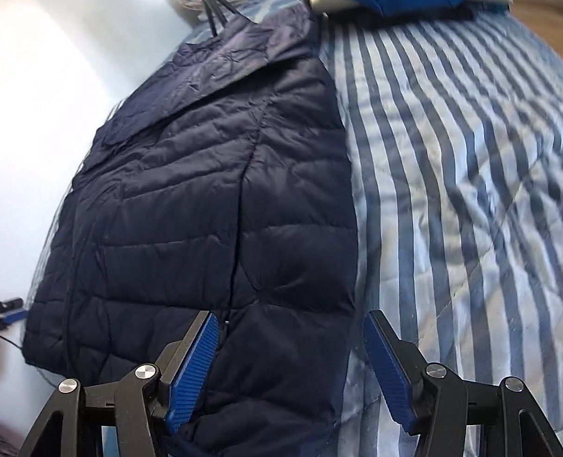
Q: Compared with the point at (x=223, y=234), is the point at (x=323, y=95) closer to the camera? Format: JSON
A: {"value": false}
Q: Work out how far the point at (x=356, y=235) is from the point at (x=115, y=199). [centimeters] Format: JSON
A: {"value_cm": 26.5}
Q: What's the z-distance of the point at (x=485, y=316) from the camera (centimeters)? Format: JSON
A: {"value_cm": 12.5}
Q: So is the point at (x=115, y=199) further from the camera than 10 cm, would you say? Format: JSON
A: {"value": true}
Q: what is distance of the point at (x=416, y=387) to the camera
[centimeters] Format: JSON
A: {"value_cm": 6.3}
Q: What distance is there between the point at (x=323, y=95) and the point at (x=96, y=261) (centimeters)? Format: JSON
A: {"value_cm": 27.7}
